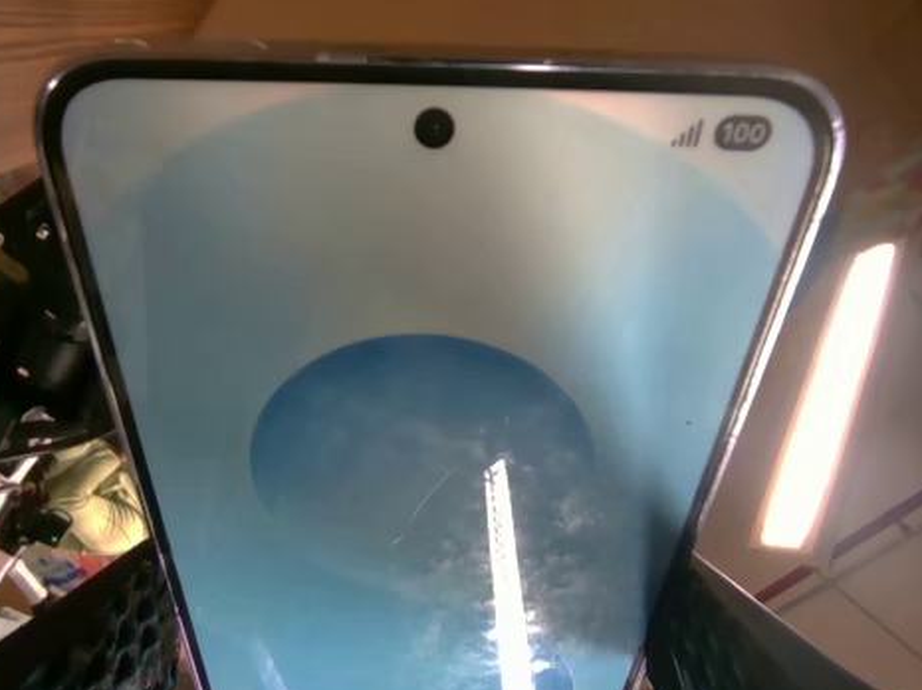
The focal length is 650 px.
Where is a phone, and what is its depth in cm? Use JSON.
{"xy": [437, 266], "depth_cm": 6.1}
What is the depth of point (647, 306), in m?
0.06
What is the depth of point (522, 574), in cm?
8.3
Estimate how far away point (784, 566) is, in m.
1.87
